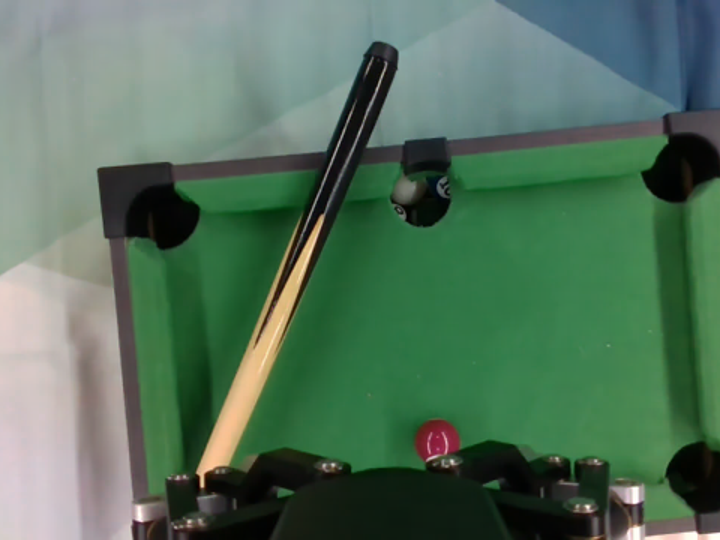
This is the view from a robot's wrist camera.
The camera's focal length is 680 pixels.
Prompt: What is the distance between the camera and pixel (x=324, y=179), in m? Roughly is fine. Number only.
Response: 0.36

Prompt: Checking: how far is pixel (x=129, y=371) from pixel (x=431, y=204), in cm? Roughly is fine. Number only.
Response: 20

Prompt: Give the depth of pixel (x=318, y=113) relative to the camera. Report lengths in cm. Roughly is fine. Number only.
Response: 44

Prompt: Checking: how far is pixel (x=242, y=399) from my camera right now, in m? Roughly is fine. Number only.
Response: 0.36

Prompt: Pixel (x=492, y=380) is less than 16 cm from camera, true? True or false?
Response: False.

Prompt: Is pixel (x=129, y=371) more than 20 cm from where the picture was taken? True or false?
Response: True.

